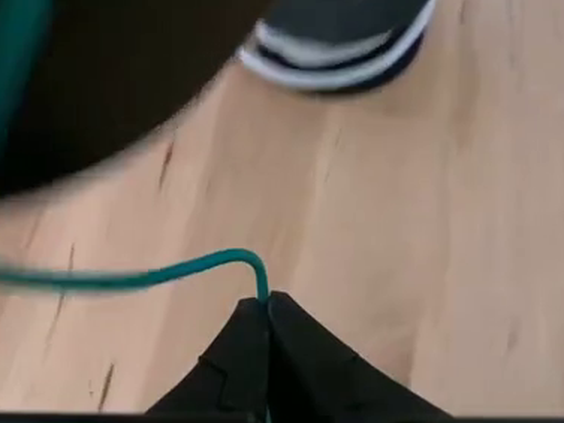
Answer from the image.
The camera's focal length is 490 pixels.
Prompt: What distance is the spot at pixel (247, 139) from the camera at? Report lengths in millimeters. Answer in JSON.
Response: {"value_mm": 193}

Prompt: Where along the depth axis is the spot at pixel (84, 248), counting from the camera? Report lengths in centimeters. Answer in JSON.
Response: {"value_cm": 18.3}

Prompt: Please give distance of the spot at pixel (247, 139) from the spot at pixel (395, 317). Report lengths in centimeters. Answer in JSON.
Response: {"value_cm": 8.7}

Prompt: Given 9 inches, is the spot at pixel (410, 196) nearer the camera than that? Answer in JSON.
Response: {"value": true}

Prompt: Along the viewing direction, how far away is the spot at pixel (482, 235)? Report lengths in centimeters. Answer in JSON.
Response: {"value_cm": 17.5}

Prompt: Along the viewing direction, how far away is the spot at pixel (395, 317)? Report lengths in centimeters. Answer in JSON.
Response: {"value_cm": 16.8}

